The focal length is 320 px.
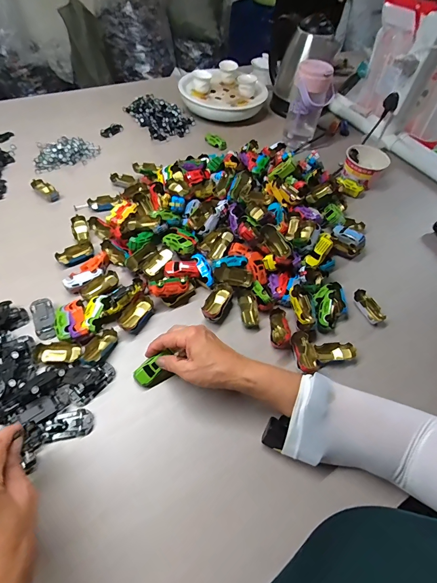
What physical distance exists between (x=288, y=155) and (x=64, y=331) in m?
0.537

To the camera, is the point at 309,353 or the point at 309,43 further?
the point at 309,43

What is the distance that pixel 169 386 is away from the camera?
0.442 m

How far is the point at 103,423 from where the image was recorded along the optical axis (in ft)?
1.340

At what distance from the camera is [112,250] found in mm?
574

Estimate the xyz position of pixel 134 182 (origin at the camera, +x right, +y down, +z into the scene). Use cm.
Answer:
(-18.3, -23.9, 69.2)

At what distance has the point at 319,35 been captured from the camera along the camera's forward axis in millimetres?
794

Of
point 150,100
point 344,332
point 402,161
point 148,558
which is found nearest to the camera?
point 148,558

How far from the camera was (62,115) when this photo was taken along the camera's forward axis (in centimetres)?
85.3

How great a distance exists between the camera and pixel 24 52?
1.733 meters

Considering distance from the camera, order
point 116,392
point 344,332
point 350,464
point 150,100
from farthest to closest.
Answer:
point 150,100 → point 344,332 → point 116,392 → point 350,464

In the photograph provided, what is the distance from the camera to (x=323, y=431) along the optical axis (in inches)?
14.66

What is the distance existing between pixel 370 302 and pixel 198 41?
2210 mm

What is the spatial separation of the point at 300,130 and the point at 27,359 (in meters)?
0.808

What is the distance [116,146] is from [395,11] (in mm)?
750

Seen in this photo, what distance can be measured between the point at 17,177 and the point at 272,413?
701mm

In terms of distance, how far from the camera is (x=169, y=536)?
34.7 centimetres

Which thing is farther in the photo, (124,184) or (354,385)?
(124,184)

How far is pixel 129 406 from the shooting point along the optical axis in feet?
1.396

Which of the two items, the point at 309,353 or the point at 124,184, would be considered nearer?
the point at 309,353

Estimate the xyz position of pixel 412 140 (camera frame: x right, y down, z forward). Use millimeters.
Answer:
(479, -372, 781)

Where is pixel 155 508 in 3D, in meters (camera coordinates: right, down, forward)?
(-0.071, 0.244, 0.358)

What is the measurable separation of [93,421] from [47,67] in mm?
2124
